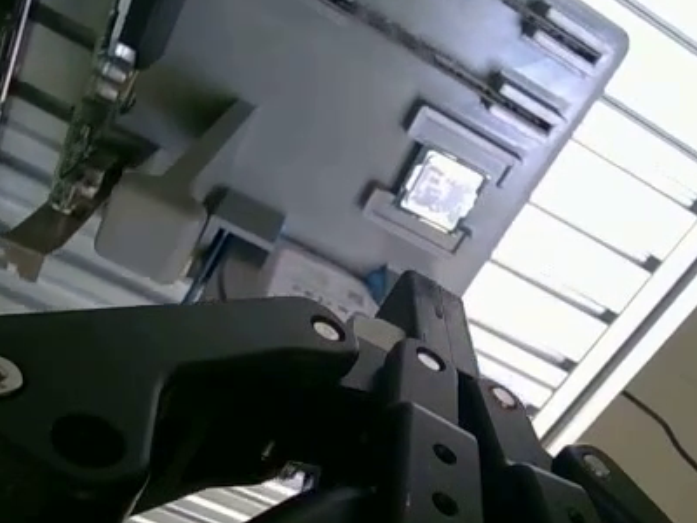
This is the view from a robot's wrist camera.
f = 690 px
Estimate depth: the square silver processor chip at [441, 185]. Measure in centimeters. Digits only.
34.2
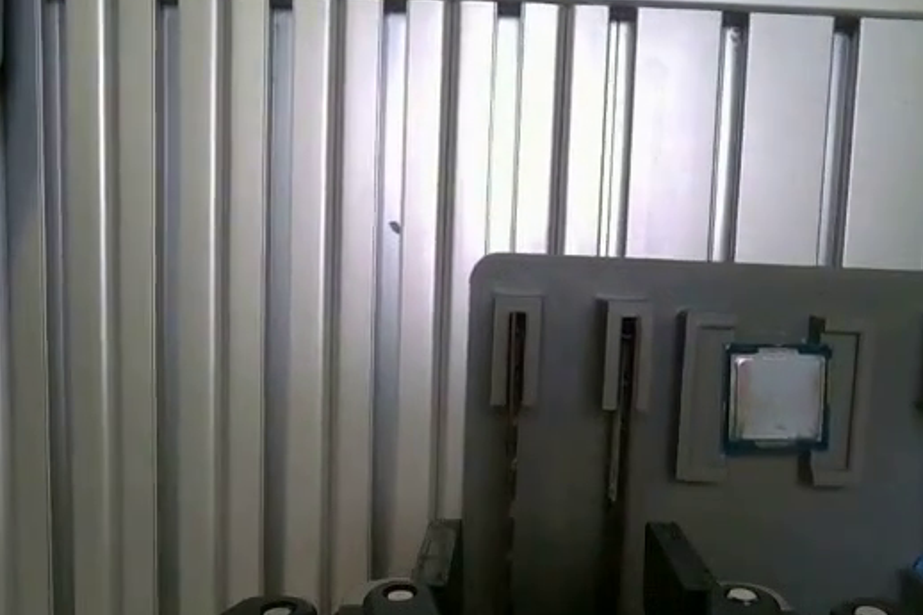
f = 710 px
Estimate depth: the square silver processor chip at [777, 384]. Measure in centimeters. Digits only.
23.5
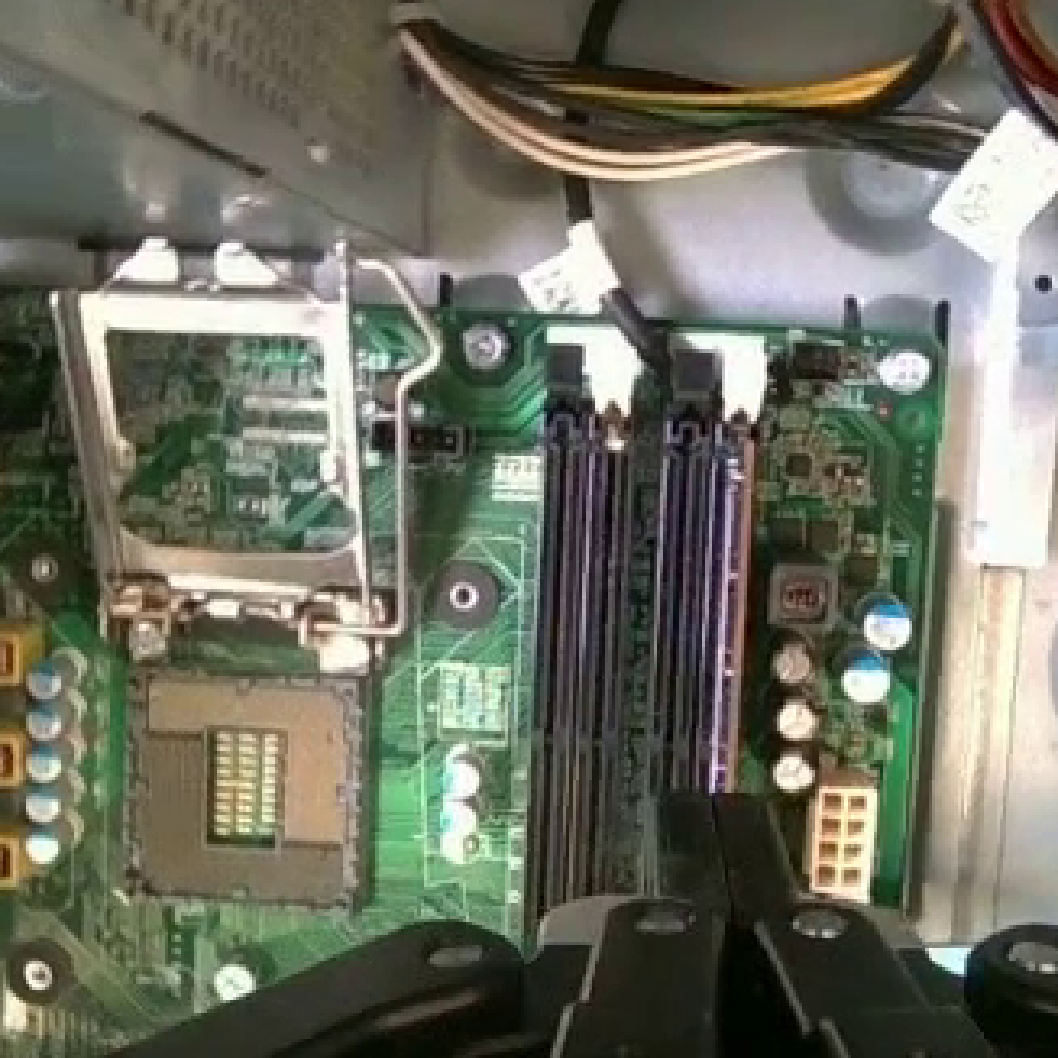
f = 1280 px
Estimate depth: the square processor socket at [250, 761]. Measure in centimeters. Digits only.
22.8
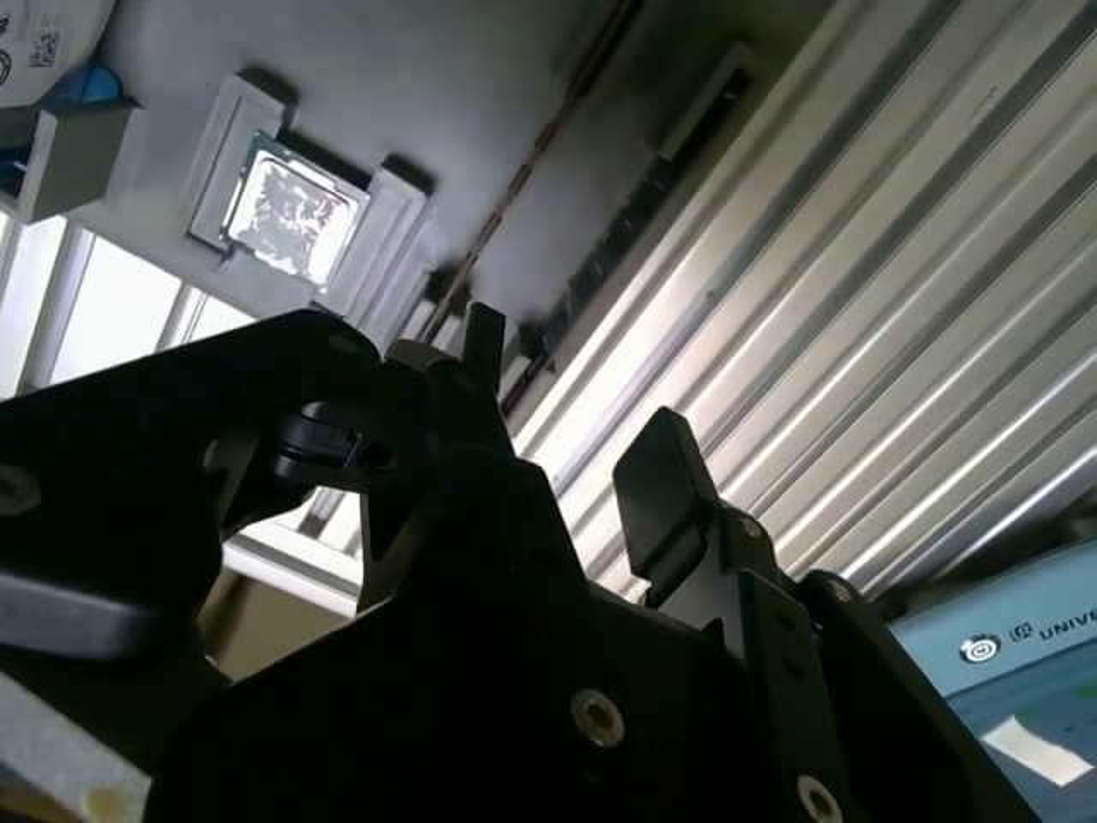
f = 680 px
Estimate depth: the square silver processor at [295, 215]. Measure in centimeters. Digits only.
20.9
